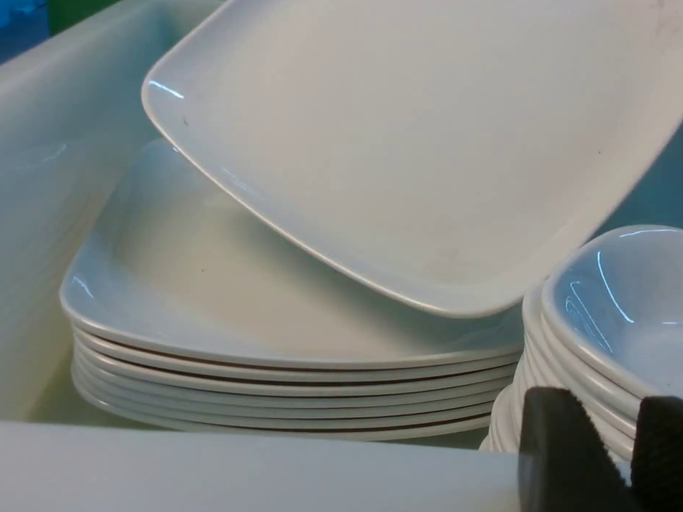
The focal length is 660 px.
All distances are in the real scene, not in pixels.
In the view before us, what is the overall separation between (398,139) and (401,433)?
14.4cm

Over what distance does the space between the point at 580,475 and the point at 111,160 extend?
1.233ft

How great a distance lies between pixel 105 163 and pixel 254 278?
132 mm

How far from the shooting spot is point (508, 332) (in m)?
0.297

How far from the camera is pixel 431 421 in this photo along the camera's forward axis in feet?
0.988

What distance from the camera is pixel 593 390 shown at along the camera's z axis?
167 mm

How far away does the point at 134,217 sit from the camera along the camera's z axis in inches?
15.18

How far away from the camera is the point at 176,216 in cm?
39.1

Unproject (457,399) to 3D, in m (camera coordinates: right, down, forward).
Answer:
(0.053, 0.066, 0.298)

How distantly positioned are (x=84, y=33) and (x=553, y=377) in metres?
0.356

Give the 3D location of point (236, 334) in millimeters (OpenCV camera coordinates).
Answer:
(-47, 35, 295)

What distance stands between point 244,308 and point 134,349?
0.055m

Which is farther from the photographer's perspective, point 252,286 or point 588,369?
point 252,286

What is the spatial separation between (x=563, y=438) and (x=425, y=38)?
30.3cm

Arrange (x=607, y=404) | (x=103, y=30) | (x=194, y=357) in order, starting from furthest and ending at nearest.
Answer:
1. (x=103, y=30)
2. (x=194, y=357)
3. (x=607, y=404)

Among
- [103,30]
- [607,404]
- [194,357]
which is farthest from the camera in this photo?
[103,30]

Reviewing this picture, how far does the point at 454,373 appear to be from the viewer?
0.958ft

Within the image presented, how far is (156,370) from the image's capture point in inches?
11.15

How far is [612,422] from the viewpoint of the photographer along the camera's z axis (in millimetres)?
166

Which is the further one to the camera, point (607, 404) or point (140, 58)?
point (140, 58)

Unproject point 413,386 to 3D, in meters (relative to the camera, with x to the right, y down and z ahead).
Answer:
(0.032, 0.058, 0.292)

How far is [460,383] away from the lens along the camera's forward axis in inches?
11.59

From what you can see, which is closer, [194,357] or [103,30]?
[194,357]
